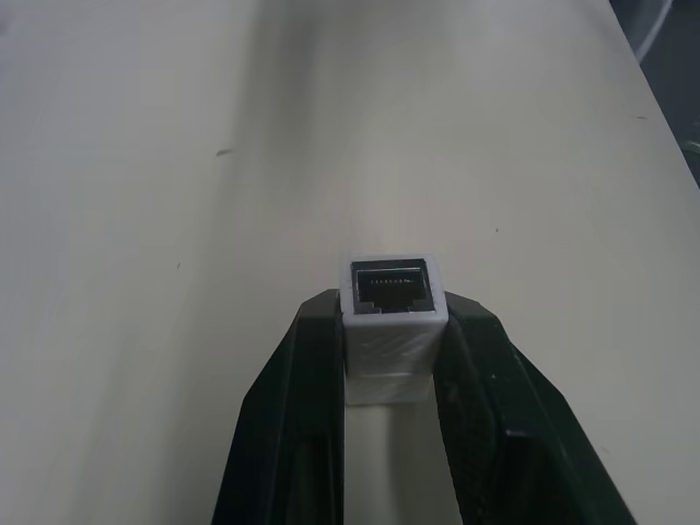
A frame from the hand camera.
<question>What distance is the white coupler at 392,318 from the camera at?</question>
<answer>7.9 centimetres</answer>
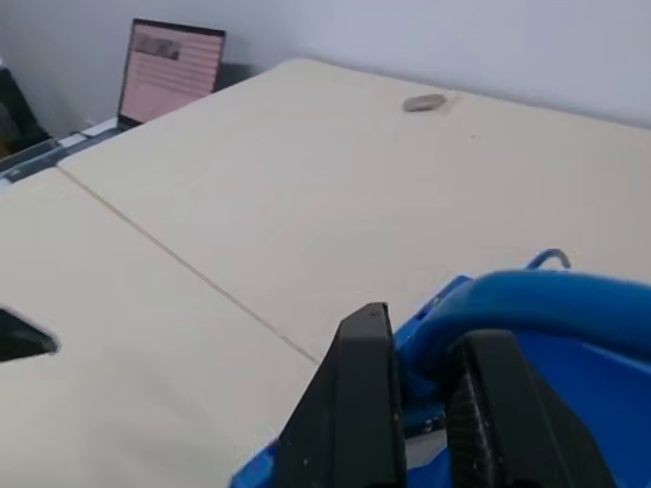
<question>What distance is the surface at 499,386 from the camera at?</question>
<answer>6.9 centimetres</answer>
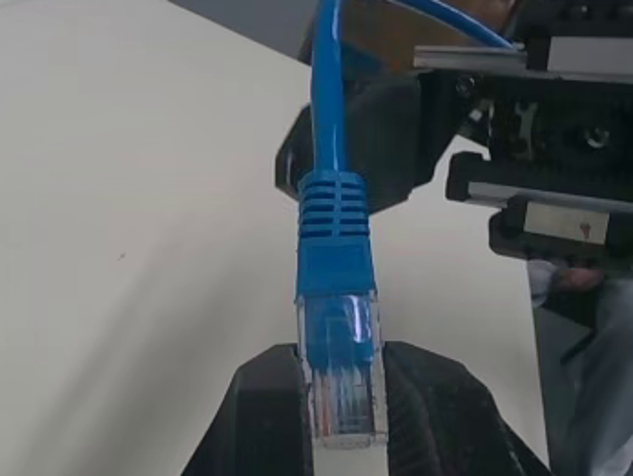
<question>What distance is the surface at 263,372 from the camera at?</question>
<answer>8.8 centimetres</answer>
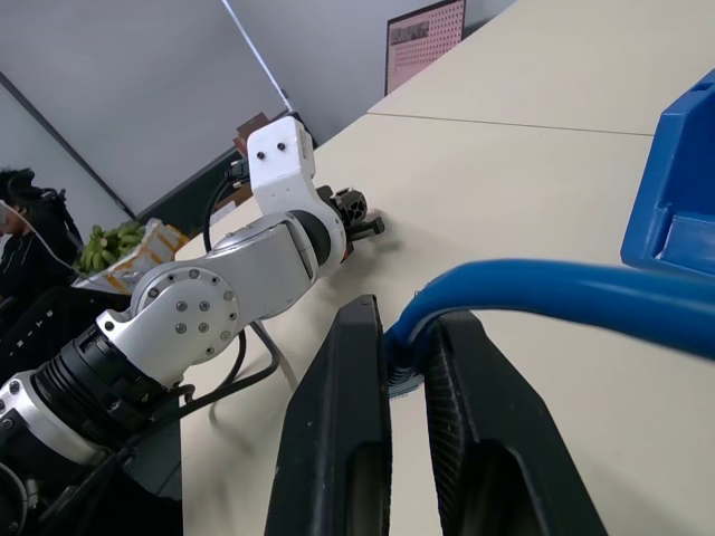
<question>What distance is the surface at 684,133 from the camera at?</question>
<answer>17.1 centimetres</answer>
